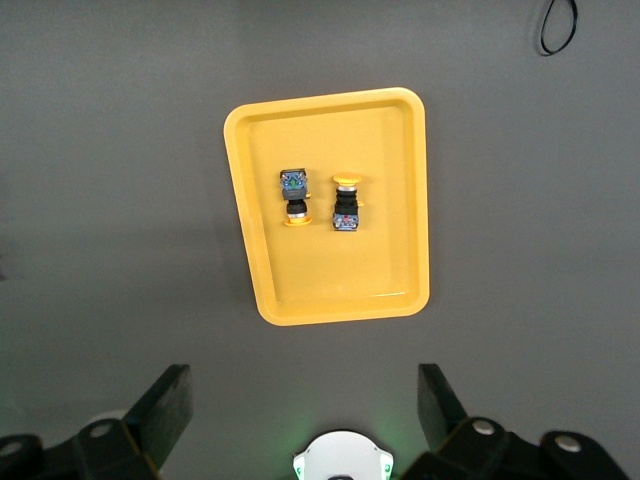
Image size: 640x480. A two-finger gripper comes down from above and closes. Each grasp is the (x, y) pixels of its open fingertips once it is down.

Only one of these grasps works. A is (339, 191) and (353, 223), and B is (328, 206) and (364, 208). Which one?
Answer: B

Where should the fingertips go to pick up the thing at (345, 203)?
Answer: [[328, 199], [364, 201]]

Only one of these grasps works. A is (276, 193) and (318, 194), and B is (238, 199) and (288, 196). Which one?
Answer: A

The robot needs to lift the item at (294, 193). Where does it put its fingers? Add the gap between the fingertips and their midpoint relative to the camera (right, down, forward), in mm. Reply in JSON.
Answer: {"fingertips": [[278, 196], [317, 193]], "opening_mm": 56, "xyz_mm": [-36, -67, 561]}

